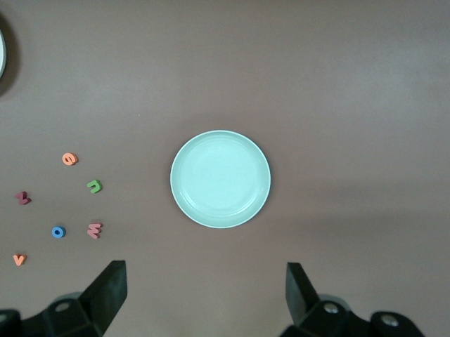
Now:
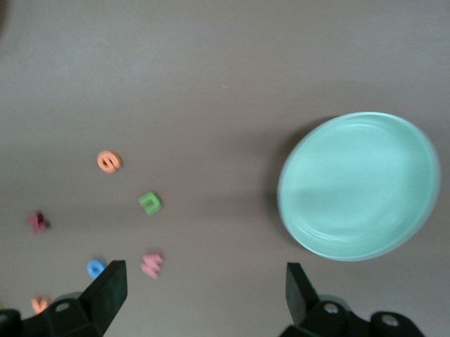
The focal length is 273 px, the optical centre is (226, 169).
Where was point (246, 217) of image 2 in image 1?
[155, 198]
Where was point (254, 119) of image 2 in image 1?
[157, 135]
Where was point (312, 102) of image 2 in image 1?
[192, 124]
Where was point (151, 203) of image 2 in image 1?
[95, 187]
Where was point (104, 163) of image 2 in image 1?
[66, 160]
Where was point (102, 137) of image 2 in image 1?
[66, 144]
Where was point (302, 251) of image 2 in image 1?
[191, 222]
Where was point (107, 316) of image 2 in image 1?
on the gripper
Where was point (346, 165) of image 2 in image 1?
[216, 164]
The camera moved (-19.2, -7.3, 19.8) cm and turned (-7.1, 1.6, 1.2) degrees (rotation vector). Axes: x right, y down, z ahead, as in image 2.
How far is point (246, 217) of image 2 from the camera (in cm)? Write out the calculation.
In image 1: (155, 198)
Lens distortion: small
Without the rotation = (155, 198) rotated by (7.1, -1.6, -1.2) degrees = (148, 166)
Disparity in x = 148 - 246 = -98 px
Pixels from centre = 148 - 226 = -78 px
Depth = (focal length * move right - pixels from centre * move ahead) / disparity = (273 * (-19.2) - (-78) * 19.8) / (-98) = (-5241.6 - (-1544.4)) / (-98) = -3697.2 / (-98) = 37.7 cm
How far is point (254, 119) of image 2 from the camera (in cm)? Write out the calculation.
In image 1: (157, 135)
Lens distortion: small
Without the rotation = (157, 135) rotated by (7.1, -1.6, -1.2) degrees = (146, 101)
Disparity in x = 146 - 254 = -108 px
Pixels from centre = 146 - 226 = -80 px
Depth = (focal length * move right - pixels from centre * move ahead) / disparity = (273 * (-19.2) - (-80) * 19.8) / (-108) = (-5241.6 - (-1584)) / (-108) = -3657.6 / (-108) = 33.9 cm
